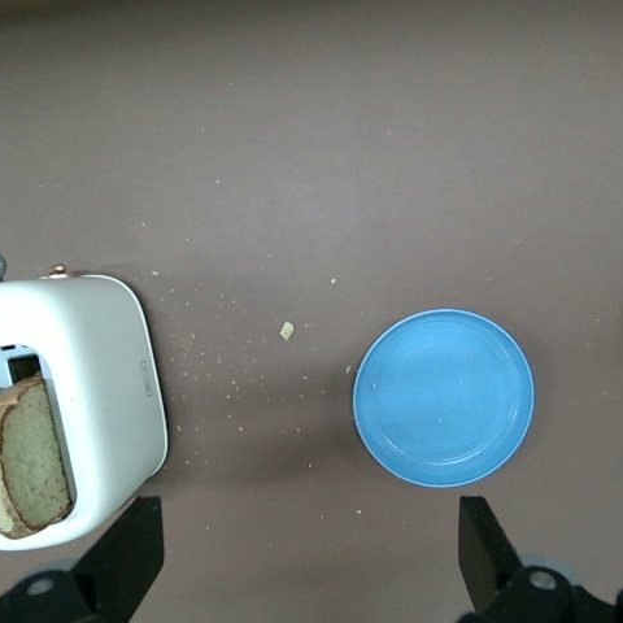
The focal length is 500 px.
Q: If you cropped rows off the top of the photo one at a time, which of the slice at [16, 448] or the toaster at [70, 327] would disappear first?
A: the toaster
Q: If objects were handed over in order from the top of the image to the bottom, which of the toaster at [70, 327] or the slice at [16, 448] would be handed over first?
A: the toaster
